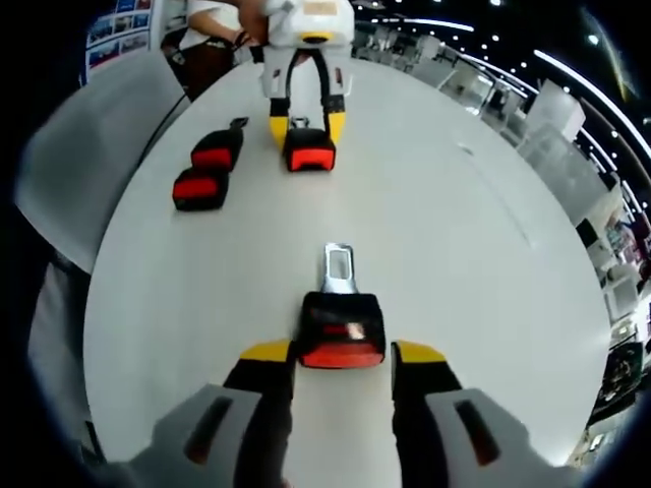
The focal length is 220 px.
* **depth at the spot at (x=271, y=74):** 15.9 centimeters
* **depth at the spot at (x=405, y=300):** 15.8 centimeters
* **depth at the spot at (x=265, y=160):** 22.6 centimeters
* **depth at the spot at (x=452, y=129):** 45.2 centimeters
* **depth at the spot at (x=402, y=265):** 17.6 centimeters
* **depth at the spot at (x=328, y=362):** 10.8 centimeters
